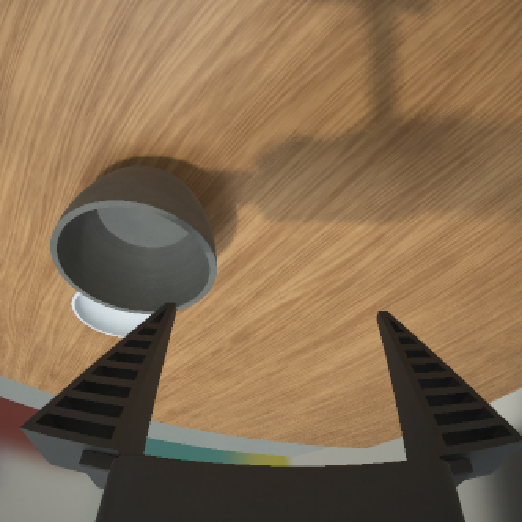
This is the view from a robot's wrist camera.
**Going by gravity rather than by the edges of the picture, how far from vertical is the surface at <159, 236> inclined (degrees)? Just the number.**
90

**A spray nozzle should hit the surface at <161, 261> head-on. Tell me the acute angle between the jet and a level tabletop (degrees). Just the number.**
22

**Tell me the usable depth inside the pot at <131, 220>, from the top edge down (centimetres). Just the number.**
5.1

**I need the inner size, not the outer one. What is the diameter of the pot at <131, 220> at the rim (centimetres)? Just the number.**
9.9

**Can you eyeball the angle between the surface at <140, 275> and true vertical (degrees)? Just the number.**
17

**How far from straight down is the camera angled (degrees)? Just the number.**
49

